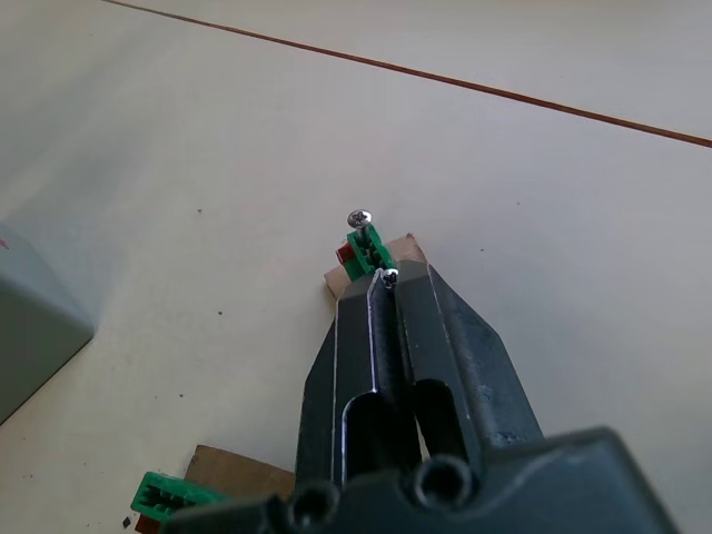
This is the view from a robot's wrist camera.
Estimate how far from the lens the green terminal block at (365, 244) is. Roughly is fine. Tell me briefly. Roughly 110 mm.
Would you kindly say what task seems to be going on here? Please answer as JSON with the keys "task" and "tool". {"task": "gripping or handling a screw at a small green part", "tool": "dark two-jawed gripper"}
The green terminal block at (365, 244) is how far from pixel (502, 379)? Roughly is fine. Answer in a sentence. They're about 54 mm apart.
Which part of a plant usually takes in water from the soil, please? The roots
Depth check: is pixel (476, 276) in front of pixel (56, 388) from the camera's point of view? yes
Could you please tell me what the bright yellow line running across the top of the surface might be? The line is reddish-brown, not yellow.
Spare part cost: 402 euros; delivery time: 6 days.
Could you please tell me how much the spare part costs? 402 euros
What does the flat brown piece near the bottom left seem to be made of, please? Cardboard, it seems.
